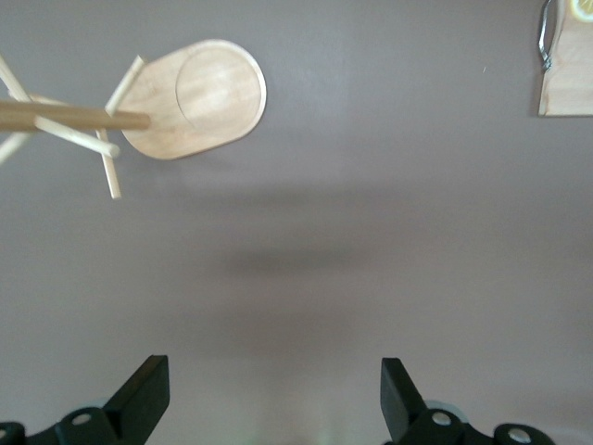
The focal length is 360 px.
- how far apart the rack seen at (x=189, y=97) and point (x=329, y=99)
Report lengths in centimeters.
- 20 cm.
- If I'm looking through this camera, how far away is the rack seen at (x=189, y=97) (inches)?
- 20 in.
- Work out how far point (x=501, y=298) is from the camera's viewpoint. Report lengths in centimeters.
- 61 cm.
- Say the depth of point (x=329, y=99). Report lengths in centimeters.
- 52 cm.
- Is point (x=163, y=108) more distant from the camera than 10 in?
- Yes.
